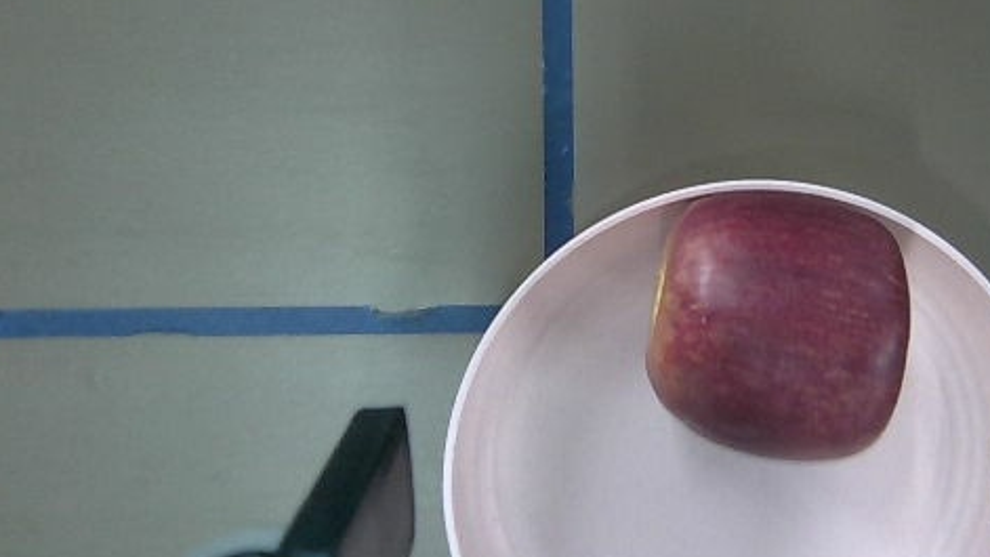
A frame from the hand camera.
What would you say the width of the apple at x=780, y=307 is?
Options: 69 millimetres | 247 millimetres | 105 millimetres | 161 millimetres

69 millimetres

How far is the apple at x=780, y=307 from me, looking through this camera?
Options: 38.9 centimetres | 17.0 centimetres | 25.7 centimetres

25.7 centimetres

